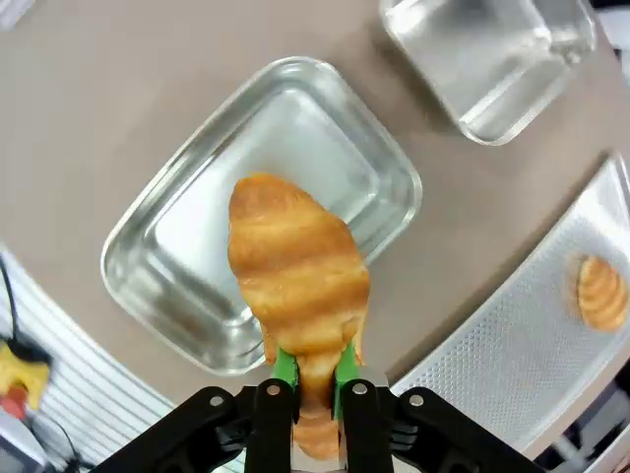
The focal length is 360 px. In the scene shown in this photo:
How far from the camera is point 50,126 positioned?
0.21 meters

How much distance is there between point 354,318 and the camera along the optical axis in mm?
121

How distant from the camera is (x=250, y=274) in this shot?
0.12 meters

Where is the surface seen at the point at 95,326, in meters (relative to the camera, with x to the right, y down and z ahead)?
(-0.188, 0.072, 0.261)

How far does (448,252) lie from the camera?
0.29 metres

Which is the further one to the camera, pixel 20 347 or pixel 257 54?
pixel 20 347

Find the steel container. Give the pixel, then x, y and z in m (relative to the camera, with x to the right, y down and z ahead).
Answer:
[192,232], at (-0.088, -0.007, 0.246)

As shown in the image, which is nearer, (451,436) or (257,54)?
(451,436)

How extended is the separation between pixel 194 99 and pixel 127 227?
10.0cm

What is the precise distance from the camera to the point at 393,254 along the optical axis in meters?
0.29

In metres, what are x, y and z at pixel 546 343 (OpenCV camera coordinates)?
(0.276, 0.120, 0.353)

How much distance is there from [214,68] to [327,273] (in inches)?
7.17

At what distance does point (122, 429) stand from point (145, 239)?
42.2 cm

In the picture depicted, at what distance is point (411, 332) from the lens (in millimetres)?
312

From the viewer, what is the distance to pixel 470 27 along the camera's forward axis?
9.24 inches

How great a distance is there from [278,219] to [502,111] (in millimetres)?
208

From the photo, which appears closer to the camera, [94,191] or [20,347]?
[94,191]

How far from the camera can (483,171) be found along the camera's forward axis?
277mm
